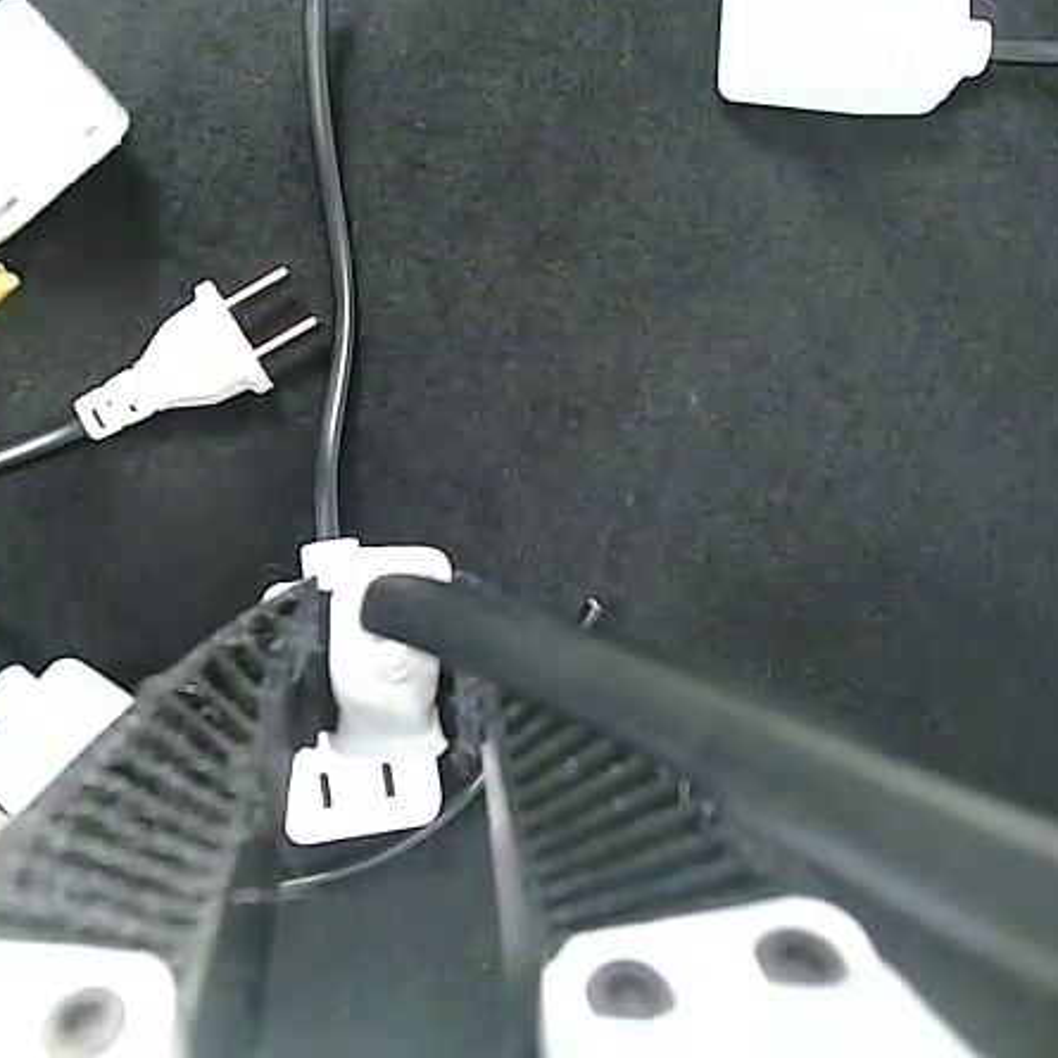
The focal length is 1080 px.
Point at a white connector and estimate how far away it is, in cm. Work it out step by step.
Location: (203, 362)
Edge pixels: (162, 326), (231, 399)
Span in pixels = sqrt((231 - 162)**2 + (399 - 326)**2) = 100 px
Real span ~ 2.0 cm
Depth = focal length * real span / span in pixels = 1080 * 2.0 / 100 = 21.6 cm
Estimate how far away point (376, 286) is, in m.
0.23
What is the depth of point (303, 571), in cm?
22.4
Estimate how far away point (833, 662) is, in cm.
22.3
